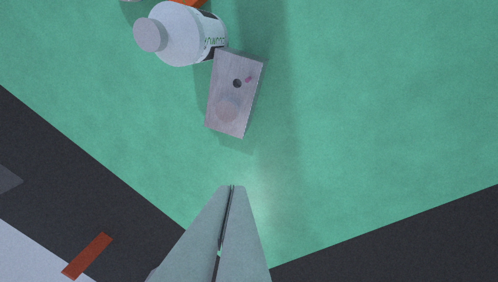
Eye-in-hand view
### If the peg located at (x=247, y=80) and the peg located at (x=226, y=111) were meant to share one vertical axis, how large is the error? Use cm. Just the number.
5.9

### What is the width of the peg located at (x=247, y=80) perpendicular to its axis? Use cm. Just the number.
0.6

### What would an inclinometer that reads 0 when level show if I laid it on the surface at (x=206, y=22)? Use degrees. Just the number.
90

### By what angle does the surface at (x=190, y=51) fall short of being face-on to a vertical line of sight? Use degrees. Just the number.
55

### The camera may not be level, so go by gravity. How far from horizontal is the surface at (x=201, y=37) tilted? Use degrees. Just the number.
88

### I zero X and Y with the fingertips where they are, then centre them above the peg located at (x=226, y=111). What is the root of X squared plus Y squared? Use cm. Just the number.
7.1

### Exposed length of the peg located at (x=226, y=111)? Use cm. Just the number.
1.1

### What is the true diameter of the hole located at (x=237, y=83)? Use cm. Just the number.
1.3

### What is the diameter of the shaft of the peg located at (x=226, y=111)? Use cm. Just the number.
3.5

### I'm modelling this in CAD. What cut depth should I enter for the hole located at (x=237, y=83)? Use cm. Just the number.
1.9

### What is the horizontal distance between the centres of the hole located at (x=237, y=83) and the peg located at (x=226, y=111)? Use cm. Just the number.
4.3

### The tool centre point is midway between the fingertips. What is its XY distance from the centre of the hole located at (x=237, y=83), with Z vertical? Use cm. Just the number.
5.6

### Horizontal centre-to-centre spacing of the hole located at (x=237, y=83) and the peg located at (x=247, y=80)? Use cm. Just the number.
2.0

